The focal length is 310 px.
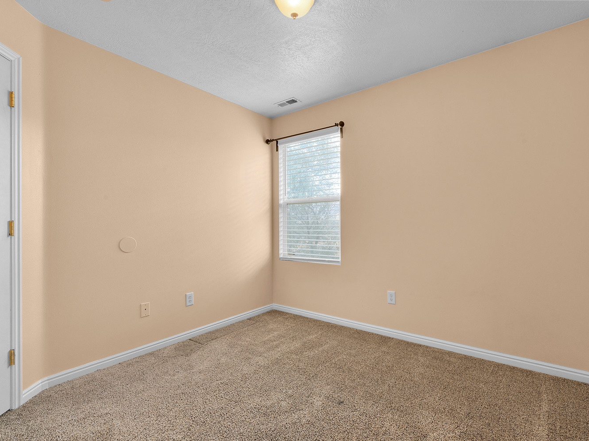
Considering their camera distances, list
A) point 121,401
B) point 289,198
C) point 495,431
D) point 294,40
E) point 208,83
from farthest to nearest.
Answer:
1. point 289,198
2. point 208,83
3. point 294,40
4. point 121,401
5. point 495,431

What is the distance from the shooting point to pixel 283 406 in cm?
180

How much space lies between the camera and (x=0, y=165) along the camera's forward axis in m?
1.77

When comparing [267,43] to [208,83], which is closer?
[267,43]

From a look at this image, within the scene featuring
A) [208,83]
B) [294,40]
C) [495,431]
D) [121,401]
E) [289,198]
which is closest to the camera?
[495,431]

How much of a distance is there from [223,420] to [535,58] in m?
3.08

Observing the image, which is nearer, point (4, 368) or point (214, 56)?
point (4, 368)

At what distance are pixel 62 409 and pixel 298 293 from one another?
2.27 metres

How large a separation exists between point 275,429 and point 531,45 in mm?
2976

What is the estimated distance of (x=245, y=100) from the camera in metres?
3.32

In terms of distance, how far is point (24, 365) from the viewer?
1.92m

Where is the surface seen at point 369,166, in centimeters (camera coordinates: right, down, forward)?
(73, -53, 303)

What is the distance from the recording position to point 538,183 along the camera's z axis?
7.06 feet

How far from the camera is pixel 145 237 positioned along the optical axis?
263cm

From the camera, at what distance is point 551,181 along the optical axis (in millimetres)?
2099

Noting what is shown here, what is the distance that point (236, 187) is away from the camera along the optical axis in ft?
11.2

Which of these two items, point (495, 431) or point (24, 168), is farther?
point (24, 168)

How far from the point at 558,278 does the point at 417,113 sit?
5.41 ft

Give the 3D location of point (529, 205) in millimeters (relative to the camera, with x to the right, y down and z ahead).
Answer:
(1677, -105, 2184)

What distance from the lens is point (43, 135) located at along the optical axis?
2071 mm

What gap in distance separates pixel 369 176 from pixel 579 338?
196cm

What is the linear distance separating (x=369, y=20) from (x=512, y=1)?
84 centimetres

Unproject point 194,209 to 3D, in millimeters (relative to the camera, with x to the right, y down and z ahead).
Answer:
(-945, -109, 3000)
